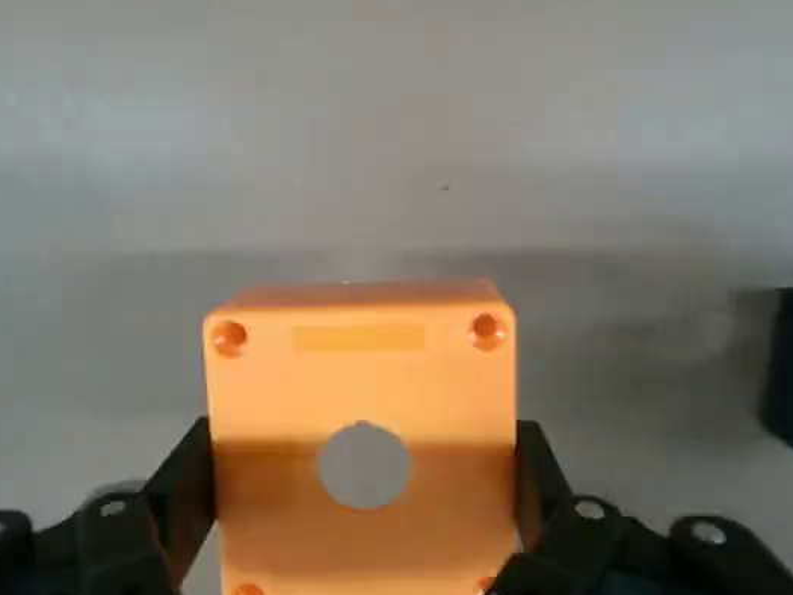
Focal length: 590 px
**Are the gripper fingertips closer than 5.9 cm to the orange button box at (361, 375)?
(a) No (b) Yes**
b

